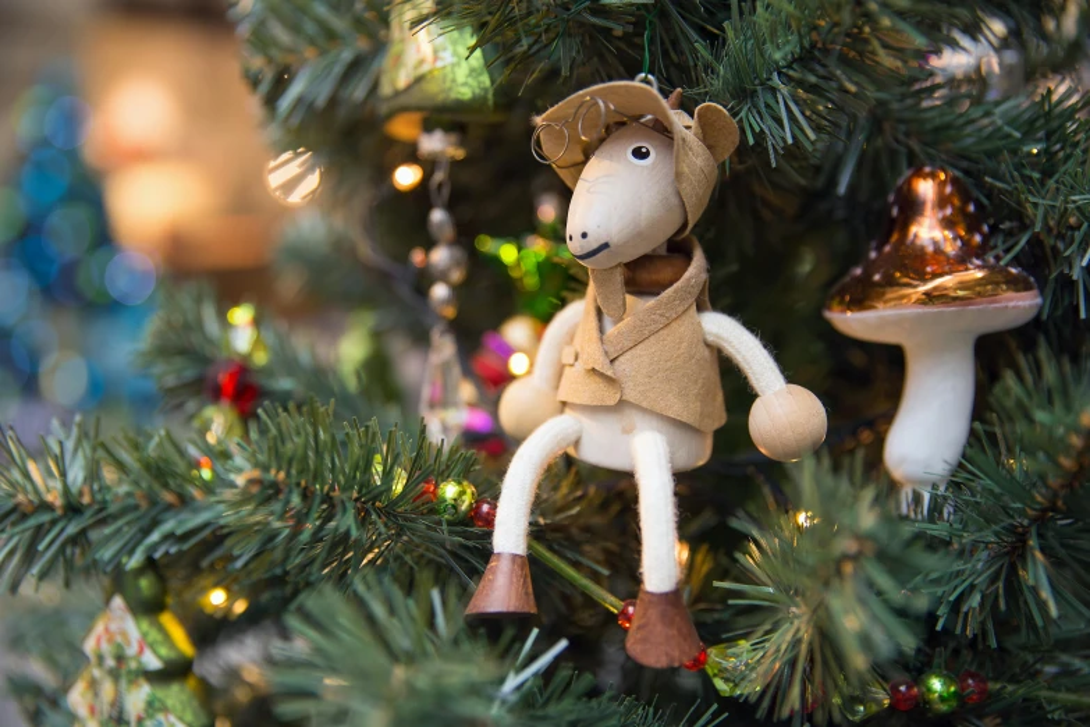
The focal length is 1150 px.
Input: If you measured the felt camel doll at (634, 346) with a tape, what would you get along its longest side?
Output: 0.134 metres
Input: I'm wondering whether the tan felt hat at (638, 106) is less wide than 0.03 metres.
Output: no
Input: Between the hanging string at (648, 39) and the felt camel doll at (634, 346), what's the distance?
Output: 0.074 metres
